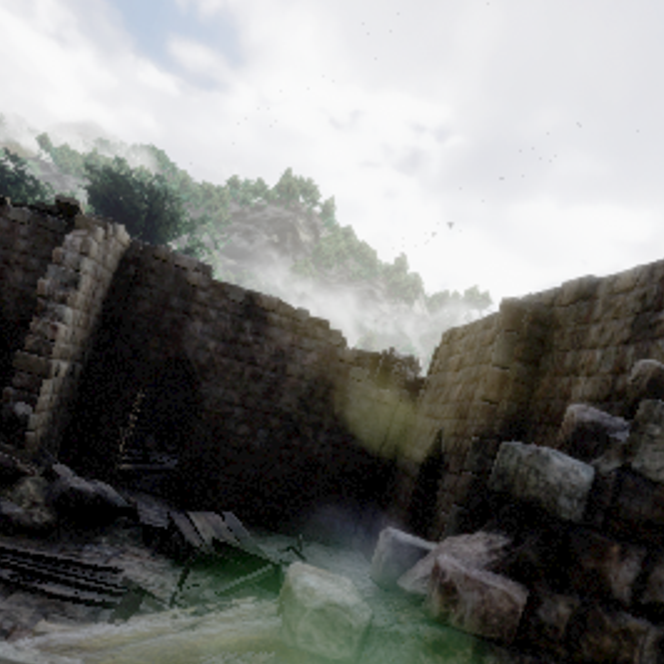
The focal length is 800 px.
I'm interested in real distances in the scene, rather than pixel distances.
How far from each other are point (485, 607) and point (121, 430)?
20.1 m

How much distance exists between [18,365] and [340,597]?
15.3 m

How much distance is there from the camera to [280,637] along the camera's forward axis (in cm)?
431

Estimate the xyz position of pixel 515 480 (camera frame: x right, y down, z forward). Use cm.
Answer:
(113, 93, 478)

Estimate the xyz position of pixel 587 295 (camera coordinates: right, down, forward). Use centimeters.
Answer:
(410, -49, 1285)

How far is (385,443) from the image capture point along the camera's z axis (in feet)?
78.4

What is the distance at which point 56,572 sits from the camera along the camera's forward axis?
39.4ft

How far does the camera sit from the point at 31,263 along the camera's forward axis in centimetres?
2356

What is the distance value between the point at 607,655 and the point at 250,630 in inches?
85.4

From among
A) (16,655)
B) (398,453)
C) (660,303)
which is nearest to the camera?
(16,655)

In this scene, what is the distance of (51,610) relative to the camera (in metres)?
10.3

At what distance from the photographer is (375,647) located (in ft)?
14.4

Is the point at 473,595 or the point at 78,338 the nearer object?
the point at 473,595

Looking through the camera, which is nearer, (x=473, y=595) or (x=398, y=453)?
(x=473, y=595)

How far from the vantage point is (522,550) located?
4.54m

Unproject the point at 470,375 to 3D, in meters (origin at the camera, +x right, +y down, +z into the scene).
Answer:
(3.16, 1.10, 18.05)

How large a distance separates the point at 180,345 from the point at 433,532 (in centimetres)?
1014

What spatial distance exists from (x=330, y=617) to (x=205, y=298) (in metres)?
20.2

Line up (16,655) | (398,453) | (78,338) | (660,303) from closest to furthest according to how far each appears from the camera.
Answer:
(16,655) → (660,303) → (78,338) → (398,453)

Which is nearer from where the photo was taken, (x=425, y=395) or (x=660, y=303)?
(x=660, y=303)

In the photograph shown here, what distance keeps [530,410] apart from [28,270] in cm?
1560

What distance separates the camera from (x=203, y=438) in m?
23.7

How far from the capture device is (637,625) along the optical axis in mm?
4541
